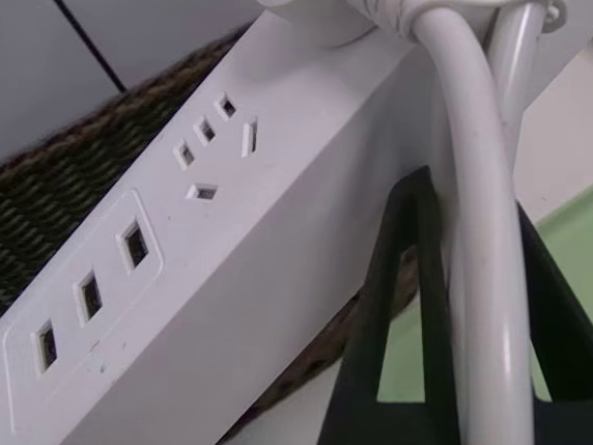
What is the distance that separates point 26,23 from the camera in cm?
35.7

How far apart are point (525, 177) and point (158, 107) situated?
22.9cm

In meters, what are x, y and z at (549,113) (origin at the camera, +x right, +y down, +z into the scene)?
(0.174, -0.075, 0.437)

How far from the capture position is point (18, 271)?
1.390 ft

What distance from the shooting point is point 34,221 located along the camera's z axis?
411 mm

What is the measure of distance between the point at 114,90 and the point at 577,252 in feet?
0.932

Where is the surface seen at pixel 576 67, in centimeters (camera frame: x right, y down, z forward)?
(20.0, -11.1, 45.3)

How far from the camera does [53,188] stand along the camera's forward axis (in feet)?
1.329

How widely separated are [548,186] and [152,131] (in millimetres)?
244

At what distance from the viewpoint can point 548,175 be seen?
409mm

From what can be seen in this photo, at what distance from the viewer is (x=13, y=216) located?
0.406 m

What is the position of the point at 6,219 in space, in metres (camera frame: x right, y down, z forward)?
(-0.161, -0.002, 0.405)

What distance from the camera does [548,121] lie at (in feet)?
1.424

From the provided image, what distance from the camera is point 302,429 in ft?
1.208

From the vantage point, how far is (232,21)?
40.4 centimetres
